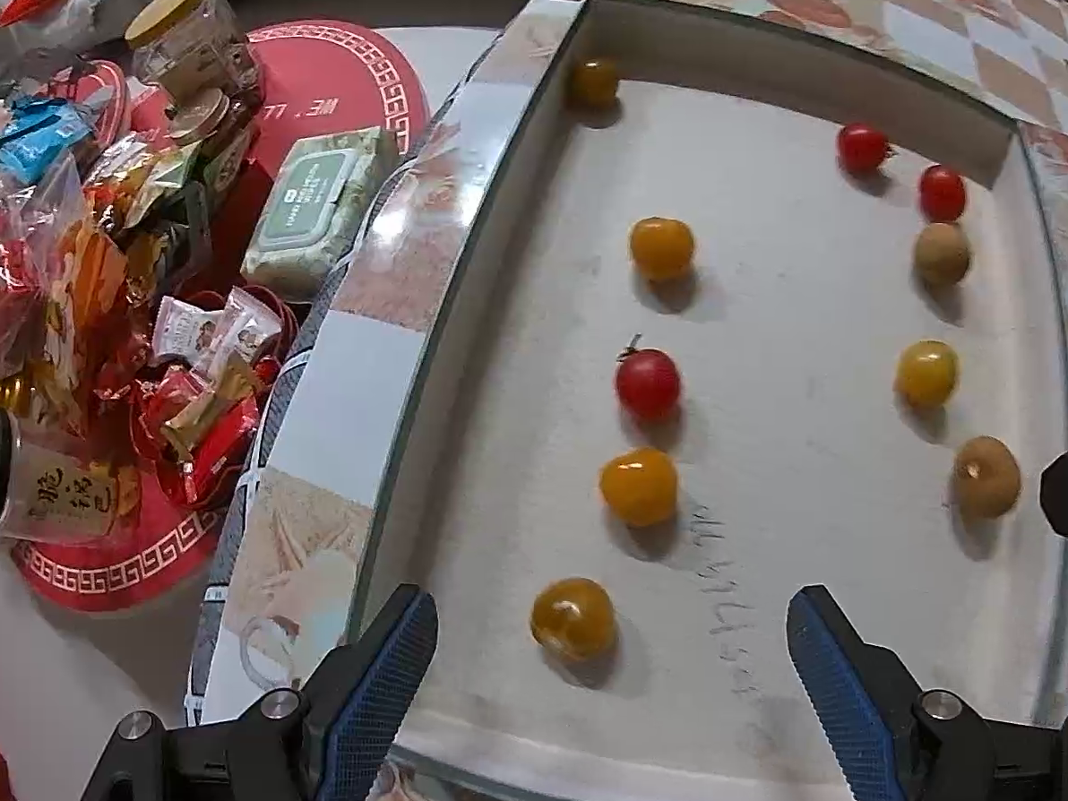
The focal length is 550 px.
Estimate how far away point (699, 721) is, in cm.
15.0
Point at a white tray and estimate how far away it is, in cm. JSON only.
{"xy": [807, 481], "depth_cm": 16.6}
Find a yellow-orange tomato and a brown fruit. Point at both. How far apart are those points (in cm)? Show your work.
Yellow-orange tomato: at (638, 481), depth ≈ 14.8 cm
Brown fruit: at (986, 469), depth ≈ 15.1 cm
Offset in the image plane ≈ 11.6 cm
Depth offset = 15.1 - 14.8 = 0.3 cm
Distance = √(offset in the image plane² + depth offset²) = √(11.6² + 0.3²) = 11.6 cm
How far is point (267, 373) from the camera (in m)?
0.339
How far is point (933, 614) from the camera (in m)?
0.158
